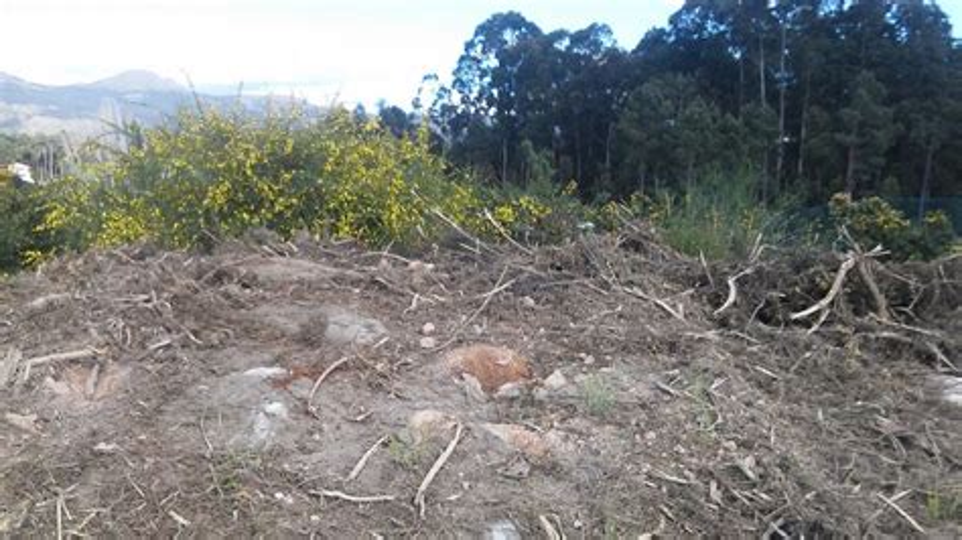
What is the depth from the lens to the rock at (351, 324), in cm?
333.6
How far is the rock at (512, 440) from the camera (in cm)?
274.1
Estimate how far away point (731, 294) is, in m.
4.039
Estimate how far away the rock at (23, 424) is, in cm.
277.0
